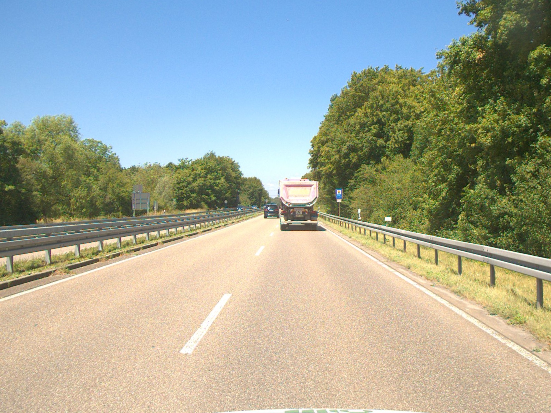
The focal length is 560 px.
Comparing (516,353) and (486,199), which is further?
(486,199)

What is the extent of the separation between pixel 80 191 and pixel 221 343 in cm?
5578

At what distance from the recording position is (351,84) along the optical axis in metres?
56.0

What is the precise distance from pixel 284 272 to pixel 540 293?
18.5 feet

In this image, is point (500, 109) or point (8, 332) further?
point (500, 109)

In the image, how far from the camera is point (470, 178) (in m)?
19.6

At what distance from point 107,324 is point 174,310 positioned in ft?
3.99

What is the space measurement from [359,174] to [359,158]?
268 cm

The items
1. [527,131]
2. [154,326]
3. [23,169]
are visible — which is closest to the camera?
[154,326]

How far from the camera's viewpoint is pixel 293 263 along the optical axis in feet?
49.5

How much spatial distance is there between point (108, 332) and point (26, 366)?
1.47 metres

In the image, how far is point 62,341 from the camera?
6459 mm

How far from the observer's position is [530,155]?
14.7 metres

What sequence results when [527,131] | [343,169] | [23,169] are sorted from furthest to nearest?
[343,169] → [23,169] → [527,131]

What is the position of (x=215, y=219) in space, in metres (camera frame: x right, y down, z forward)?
(-4.67, 0.96, 43.94)

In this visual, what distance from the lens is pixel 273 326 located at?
7.21 m

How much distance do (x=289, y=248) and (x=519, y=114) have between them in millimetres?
9231

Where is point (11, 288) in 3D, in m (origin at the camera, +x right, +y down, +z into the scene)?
(-4.96, 1.47, 10.68)

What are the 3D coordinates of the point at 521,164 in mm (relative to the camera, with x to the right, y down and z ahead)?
(6687, -1086, 14848)

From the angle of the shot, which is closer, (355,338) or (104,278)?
(355,338)

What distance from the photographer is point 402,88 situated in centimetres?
5189

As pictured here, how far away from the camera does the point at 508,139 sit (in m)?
14.9

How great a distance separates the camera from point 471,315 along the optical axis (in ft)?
25.3
